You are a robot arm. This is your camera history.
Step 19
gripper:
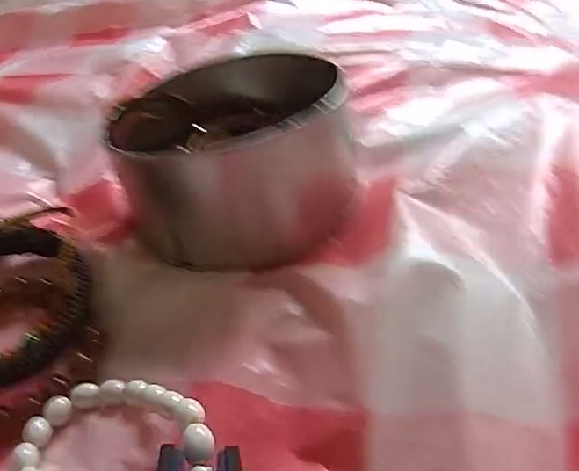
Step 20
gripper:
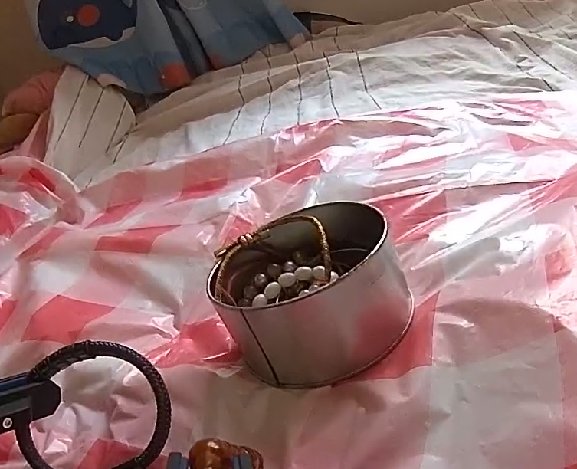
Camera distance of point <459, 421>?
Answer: 0.160 m
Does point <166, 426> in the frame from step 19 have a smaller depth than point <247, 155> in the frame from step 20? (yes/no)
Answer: yes
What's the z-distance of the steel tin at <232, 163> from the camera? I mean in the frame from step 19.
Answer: 0.173 m
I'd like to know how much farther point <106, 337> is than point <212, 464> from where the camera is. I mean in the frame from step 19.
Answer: 0.043 m
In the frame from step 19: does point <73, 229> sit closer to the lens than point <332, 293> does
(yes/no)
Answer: no
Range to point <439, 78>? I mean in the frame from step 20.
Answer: 0.648 m
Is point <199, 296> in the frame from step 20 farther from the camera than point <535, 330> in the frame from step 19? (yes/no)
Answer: yes
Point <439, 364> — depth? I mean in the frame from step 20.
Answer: 0.188 m
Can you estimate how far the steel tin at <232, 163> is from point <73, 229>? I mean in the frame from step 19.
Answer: 0.097 m
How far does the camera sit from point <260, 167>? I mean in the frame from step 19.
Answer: 0.176 m
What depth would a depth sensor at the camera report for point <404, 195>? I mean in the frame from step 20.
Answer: 0.333 m
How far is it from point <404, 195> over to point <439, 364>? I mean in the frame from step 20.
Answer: 0.167 m
